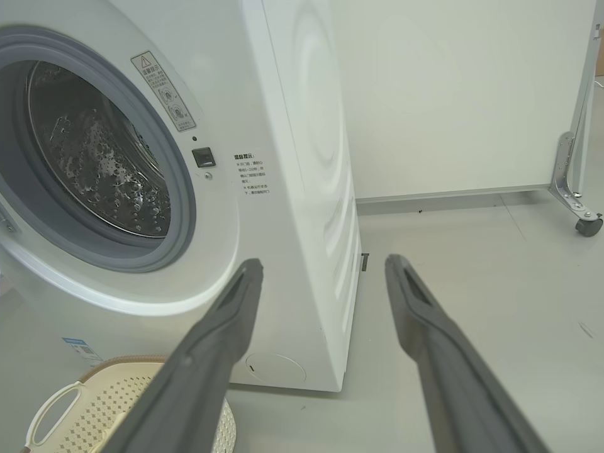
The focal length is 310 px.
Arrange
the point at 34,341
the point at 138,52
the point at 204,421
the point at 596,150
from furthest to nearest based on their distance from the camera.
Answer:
the point at 596,150, the point at 34,341, the point at 138,52, the point at 204,421

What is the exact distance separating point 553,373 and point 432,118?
640 millimetres

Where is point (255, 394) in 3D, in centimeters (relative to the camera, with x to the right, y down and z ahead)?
(-8.7, 31.6, 59.5)

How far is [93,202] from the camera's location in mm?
582

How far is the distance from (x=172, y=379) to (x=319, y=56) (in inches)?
17.94

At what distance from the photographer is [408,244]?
88.0cm

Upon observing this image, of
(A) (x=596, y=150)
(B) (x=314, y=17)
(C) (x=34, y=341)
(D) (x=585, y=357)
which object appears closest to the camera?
(B) (x=314, y=17)

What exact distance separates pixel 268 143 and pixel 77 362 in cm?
80.9

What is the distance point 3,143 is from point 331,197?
1.540ft

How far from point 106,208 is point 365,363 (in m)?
0.562

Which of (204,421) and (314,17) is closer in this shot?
(204,421)

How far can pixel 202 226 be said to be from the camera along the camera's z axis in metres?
0.414

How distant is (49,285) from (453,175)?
38.28 inches

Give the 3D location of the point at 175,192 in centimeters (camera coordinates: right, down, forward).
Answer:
(-15.0, -4.0, 38.5)

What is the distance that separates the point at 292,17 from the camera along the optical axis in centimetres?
33.3

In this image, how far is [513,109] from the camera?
0.772 metres

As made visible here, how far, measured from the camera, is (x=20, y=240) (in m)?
0.524

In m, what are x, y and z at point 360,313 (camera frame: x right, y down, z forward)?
(0.133, 0.197, 0.701)

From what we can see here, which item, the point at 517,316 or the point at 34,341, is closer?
the point at 517,316

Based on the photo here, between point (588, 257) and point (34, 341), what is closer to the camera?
point (588, 257)

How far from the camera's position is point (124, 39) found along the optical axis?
30.3 centimetres

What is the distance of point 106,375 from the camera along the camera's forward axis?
564mm

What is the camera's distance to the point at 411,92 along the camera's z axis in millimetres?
798
